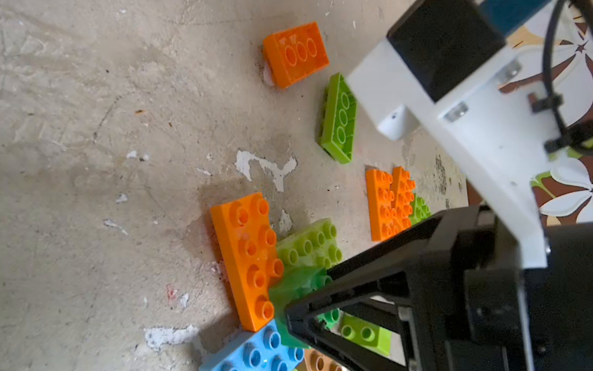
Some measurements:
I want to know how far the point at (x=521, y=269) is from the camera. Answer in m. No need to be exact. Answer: ~0.10 metres
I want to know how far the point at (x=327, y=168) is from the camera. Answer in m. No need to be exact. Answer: ~0.29 metres
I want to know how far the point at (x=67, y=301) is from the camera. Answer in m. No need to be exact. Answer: ~0.12 metres
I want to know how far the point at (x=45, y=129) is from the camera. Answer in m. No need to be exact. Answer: ~0.13 metres
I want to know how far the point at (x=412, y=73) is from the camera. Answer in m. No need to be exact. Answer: ~0.13 metres
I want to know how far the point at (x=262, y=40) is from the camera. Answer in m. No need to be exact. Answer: ~0.25 metres
